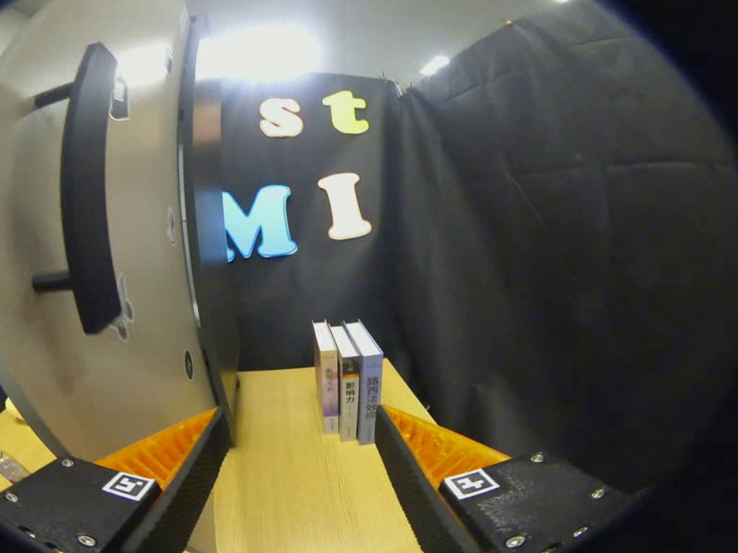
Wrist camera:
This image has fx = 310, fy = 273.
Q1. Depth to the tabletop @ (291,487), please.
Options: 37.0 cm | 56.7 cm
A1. 37.0 cm

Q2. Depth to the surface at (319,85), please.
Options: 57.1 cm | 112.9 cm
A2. 112.9 cm

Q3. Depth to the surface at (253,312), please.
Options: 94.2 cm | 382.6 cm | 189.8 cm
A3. 94.2 cm

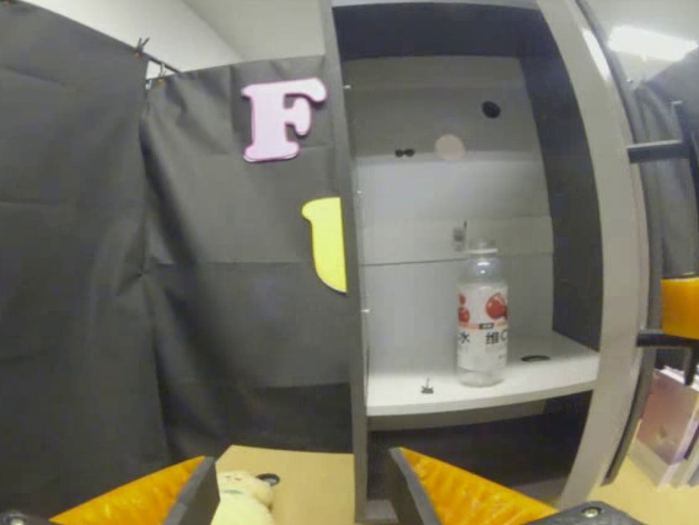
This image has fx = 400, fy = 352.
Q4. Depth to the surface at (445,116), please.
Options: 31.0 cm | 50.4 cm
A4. 31.0 cm

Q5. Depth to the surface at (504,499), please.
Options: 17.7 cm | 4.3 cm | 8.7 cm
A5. 8.7 cm

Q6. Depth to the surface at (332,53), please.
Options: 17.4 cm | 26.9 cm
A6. 17.4 cm

